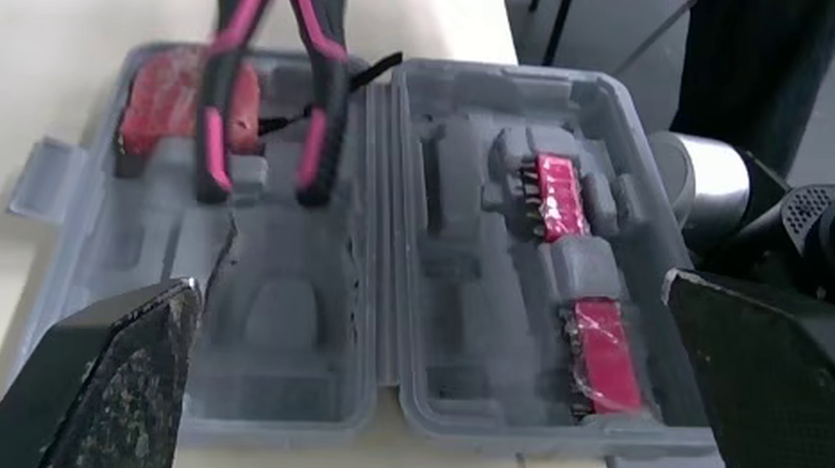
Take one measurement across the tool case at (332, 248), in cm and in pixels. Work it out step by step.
Physical size ≈ 24.5 cm
Endpoints: (58, 240), (689, 259)
Size in the image = √((689 − 58)² + (259 − 240)²) = 631 px
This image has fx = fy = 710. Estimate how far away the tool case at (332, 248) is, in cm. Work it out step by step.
Depth = focal length × physical size / size in the image = 710 × 24.5 / 631 = 27.6 cm
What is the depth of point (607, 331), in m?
0.253
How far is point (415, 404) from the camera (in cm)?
22.4
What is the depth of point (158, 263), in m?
0.264
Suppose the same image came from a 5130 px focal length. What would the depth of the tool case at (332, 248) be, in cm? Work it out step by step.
Depth = focal length × physical size / size in the image = 5130 × 24.5 / 631 = 199.2 cm
